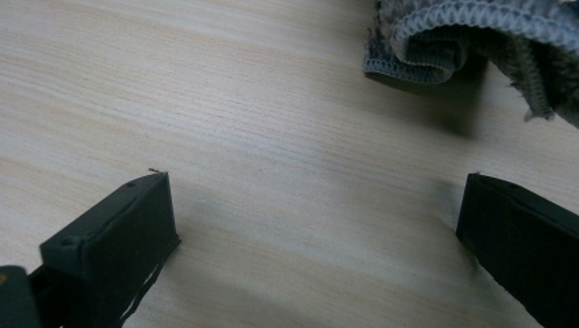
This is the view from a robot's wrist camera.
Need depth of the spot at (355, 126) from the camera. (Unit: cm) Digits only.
11.6
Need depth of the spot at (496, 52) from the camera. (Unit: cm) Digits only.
7.8
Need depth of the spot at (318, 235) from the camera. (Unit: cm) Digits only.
9.8
